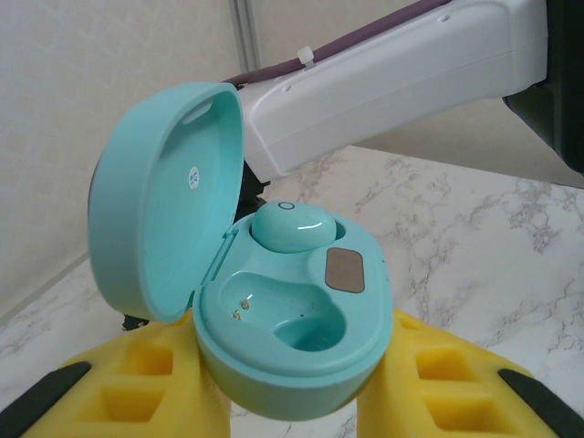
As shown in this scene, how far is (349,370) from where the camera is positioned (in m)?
0.060

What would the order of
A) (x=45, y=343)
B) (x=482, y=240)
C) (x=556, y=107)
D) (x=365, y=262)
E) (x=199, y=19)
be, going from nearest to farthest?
(x=365, y=262), (x=556, y=107), (x=45, y=343), (x=482, y=240), (x=199, y=19)

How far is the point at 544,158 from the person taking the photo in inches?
25.57

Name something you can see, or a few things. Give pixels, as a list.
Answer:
- open case (283,338)

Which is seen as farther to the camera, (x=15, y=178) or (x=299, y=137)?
(x=15, y=178)

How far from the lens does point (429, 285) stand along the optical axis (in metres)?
0.464

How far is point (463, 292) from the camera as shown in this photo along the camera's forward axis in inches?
17.73

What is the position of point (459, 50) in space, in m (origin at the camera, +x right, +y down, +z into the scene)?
(0.092, -0.091, 0.192)

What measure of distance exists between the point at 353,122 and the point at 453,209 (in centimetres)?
41.6

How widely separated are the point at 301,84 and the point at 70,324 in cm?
45.0

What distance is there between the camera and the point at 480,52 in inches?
7.52

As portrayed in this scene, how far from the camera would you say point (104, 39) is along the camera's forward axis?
53.0 cm

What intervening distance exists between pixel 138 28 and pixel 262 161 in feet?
1.596

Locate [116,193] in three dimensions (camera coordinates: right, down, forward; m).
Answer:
(-0.024, -0.003, 0.048)

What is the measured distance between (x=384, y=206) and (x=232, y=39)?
0.503 meters

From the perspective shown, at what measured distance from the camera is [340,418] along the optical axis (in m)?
0.351

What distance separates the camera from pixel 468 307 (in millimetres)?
432

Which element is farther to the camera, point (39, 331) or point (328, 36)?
point (328, 36)
